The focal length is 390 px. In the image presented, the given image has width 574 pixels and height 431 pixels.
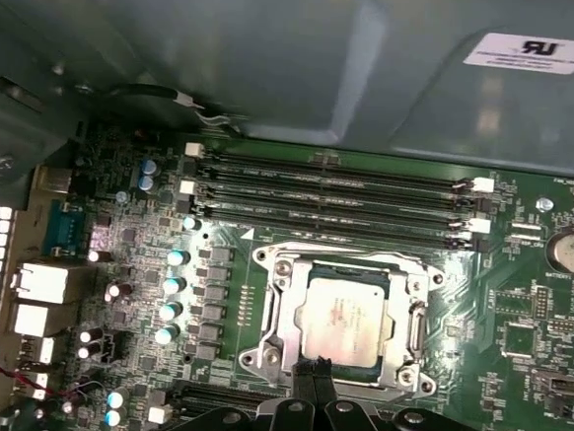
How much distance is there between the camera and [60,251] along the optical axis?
21.1 cm

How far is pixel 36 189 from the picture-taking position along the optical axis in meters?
0.19

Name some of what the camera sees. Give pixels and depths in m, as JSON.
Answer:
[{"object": "cpu cover", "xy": [417, 322], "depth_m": 0.202}, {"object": "round coin battery", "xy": [571, 250], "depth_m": 0.201}, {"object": "green board", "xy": [530, 306], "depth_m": 0.205}]

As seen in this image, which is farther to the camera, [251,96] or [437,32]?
[251,96]

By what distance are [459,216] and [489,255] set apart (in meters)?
0.03

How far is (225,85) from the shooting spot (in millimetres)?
161

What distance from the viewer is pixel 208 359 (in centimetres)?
20.2

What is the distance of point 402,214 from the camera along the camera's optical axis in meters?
0.21

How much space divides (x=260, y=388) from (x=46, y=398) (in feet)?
0.36

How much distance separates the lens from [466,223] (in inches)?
7.73

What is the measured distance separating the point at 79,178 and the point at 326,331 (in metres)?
0.15

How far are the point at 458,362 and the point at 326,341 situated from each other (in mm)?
70

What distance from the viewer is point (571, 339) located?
0.20m

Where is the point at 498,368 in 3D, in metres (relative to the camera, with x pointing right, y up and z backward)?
(0.110, -0.079, -0.203)

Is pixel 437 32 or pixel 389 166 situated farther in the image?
pixel 389 166

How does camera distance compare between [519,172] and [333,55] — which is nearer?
[333,55]

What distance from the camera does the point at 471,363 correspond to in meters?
0.20

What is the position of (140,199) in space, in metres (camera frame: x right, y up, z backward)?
(-0.082, 0.009, -0.217)
